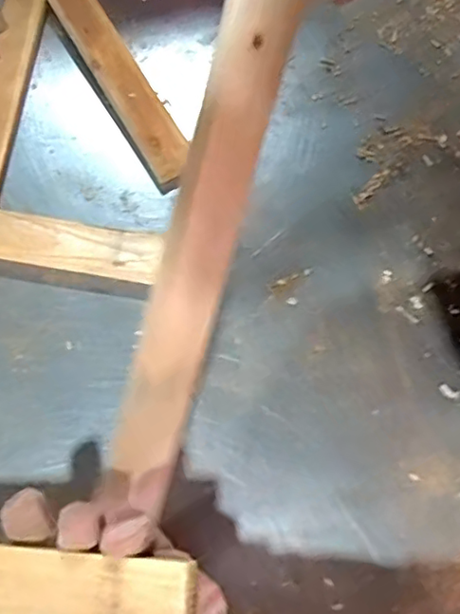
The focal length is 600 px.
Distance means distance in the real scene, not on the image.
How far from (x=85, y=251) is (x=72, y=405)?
0.392 ft

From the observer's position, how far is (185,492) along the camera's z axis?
0.45 metres

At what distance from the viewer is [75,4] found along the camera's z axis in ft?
1.78

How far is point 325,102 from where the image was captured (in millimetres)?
556

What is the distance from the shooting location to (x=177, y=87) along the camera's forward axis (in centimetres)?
59.0

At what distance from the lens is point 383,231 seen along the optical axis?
0.52 m

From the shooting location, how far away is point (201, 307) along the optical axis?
0.35m

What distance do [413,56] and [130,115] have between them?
0.29 metres

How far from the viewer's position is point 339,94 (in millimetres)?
562

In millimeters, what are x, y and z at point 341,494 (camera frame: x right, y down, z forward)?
(78, 128, 460)

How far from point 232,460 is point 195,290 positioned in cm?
17.0

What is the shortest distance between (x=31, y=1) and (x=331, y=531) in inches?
21.40

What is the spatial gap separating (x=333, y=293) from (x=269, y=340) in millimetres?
67

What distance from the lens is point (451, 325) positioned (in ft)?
1.65

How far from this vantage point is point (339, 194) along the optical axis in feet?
1.76

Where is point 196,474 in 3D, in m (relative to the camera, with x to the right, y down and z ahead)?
(-0.025, 0.115, 0.454)

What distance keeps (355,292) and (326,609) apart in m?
0.22

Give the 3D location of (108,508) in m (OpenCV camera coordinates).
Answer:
(-0.075, 0.118, 0.385)
